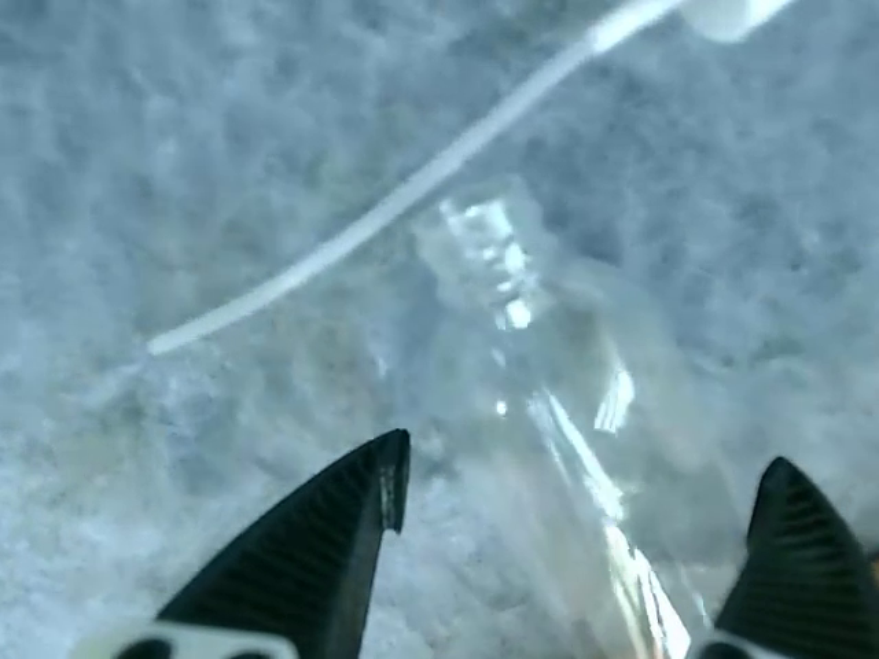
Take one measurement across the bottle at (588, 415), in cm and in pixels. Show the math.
Actual size ≈ 5.3 cm
Endpoints: (458, 476), (685, 370)
Size in the image = √((685 − 458)² + (476 − 370)²) = 251 px
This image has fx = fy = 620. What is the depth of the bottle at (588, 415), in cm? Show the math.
Distance = focal length × actual size ÷ size in the image = 620 × 5.3 ÷ 251 = 13.1 cm
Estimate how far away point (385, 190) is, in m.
0.106
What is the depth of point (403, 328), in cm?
11.7
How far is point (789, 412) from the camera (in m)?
0.140
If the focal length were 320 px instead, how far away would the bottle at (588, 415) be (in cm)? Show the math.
Distance = focal length × actual size ÷ size in the image = 320 × 5.3 ÷ 251 = 6.8 cm
